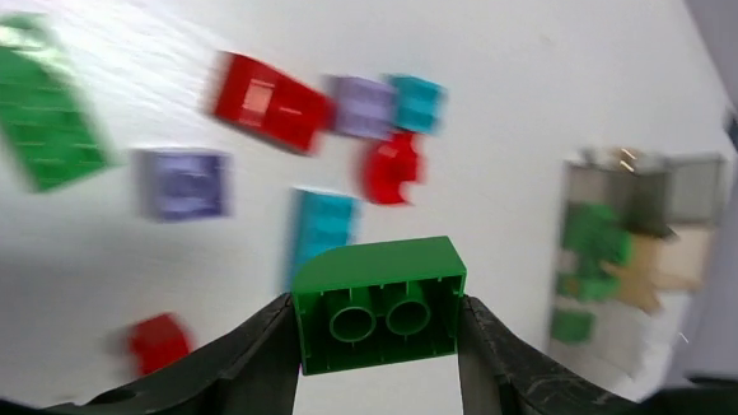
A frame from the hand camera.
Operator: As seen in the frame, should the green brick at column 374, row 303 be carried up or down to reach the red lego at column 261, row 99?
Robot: up
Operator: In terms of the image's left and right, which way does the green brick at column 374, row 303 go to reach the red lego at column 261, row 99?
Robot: left
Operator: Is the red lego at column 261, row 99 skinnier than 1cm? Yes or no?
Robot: no
